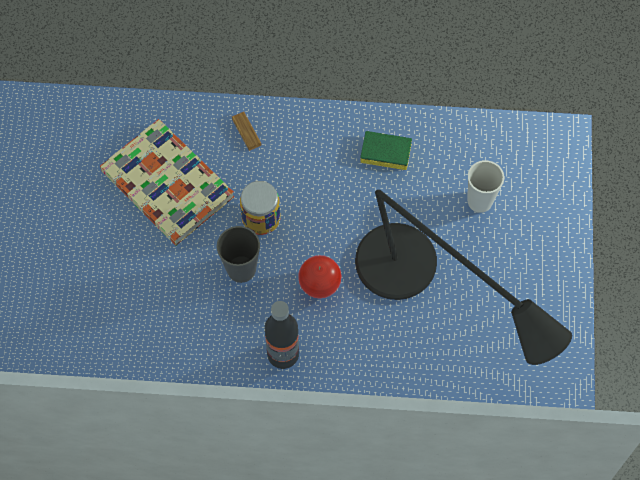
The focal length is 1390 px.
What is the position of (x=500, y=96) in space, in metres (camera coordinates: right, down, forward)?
(0.497, -0.395, 3.835)

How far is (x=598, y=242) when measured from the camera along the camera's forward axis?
365.7 centimetres

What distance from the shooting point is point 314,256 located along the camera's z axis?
2.611 m

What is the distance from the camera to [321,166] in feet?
9.041

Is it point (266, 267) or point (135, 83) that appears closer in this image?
point (266, 267)

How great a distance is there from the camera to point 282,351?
8.188ft

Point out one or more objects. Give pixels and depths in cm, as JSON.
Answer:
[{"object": "cup", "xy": [484, 185], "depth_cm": 271.0}, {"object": "book", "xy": [167, 182], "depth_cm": 271.6}]

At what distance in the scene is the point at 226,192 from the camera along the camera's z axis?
270.7 centimetres

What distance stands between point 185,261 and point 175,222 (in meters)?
0.078

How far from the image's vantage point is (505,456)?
7.618 ft

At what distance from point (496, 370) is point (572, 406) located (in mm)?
153

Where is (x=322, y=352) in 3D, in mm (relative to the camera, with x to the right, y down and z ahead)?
(5, 210, 2598)

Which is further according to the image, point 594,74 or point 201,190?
point 594,74

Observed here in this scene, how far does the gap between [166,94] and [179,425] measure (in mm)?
810

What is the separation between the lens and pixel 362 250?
104.83 inches

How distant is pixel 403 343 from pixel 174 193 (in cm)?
53.2

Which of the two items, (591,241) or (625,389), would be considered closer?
(591,241)

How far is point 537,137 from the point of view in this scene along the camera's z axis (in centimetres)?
278.2
